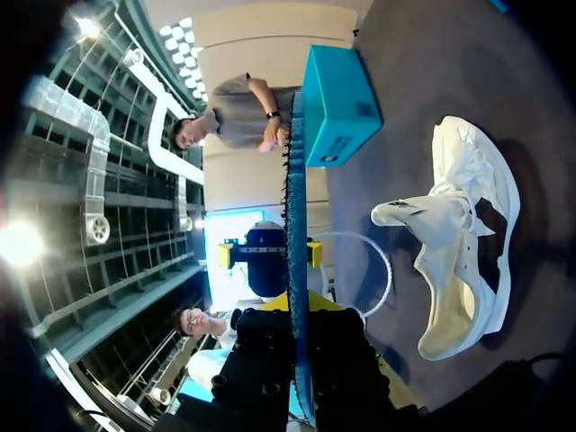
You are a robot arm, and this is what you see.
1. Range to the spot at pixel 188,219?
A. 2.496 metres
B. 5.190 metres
B.
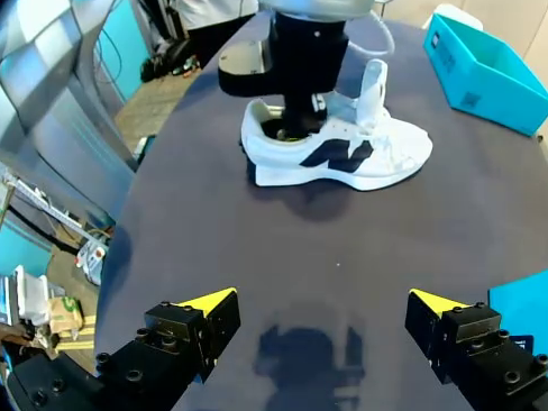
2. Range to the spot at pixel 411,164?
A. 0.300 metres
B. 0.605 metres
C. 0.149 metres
A.
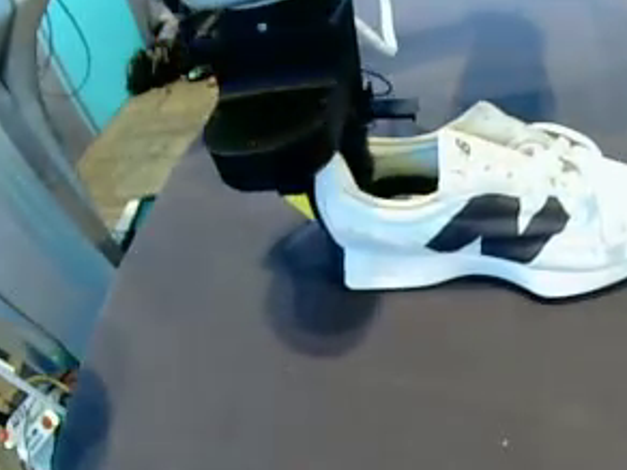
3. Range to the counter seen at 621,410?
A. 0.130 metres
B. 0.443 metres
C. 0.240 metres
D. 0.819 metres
C.
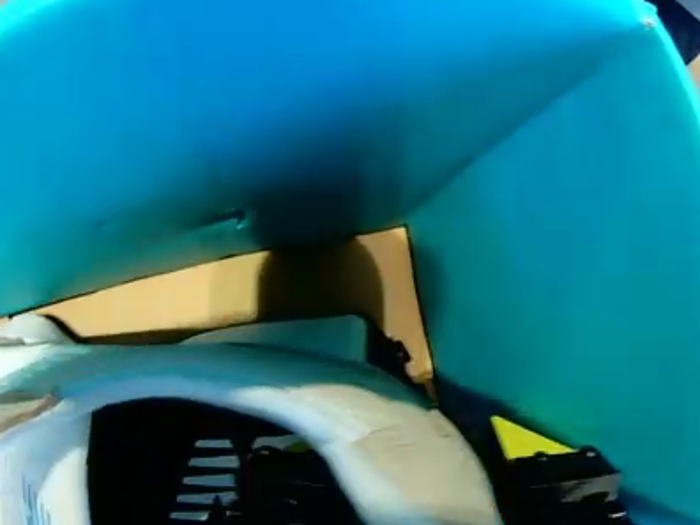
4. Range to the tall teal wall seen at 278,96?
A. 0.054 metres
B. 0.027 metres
A.
